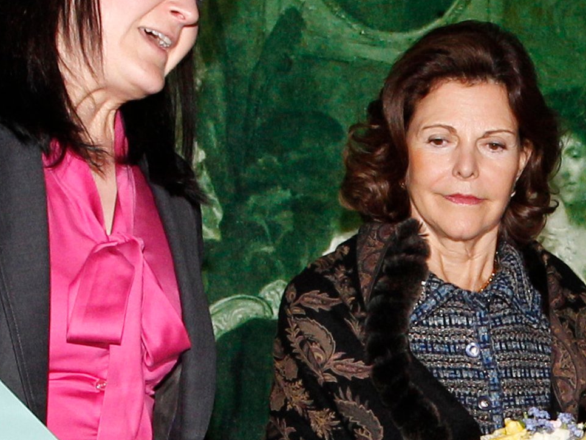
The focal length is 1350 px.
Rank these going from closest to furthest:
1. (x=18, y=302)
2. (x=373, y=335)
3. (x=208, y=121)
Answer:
1. (x=18, y=302)
2. (x=373, y=335)
3. (x=208, y=121)

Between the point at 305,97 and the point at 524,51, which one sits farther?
the point at 305,97

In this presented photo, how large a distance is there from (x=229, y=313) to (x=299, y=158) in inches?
21.3

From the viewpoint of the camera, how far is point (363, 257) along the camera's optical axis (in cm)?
298

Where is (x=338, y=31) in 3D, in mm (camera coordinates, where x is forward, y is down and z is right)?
(4368, -594, 147)

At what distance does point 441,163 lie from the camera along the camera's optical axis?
3.05 meters

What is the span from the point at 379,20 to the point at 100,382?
8.59 ft

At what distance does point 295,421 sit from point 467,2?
7.43 feet

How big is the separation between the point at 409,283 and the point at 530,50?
2074 millimetres

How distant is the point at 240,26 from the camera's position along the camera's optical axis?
4268mm

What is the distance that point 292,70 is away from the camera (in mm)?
4293

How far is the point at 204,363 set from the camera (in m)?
2.23

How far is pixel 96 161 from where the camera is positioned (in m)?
2.16

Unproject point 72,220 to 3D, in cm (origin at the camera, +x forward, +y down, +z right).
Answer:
(210, 0, -33)

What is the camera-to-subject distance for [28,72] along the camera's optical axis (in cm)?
210

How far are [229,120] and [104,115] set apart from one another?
6.48 ft

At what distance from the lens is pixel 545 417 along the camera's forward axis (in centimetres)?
258

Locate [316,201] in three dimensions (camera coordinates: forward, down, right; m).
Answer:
(4.32, -0.06, 0.08)

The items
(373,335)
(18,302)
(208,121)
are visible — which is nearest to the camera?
(18,302)

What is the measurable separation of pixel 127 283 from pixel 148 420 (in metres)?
0.22

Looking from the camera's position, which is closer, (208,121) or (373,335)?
(373,335)

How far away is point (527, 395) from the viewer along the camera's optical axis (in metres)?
2.85
